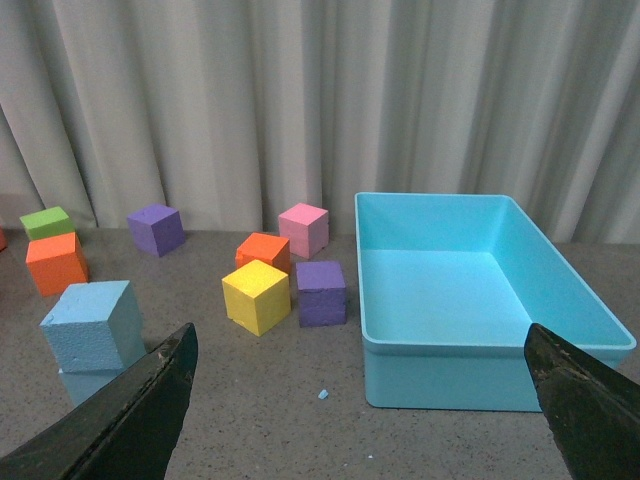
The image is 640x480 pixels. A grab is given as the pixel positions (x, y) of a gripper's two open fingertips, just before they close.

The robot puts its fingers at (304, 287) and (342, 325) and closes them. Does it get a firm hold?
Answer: No

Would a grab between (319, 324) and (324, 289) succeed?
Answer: No

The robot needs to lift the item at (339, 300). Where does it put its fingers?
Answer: [[294, 281], [349, 308]]

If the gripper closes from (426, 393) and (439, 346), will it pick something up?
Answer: Yes

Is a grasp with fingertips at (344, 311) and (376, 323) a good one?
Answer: Yes

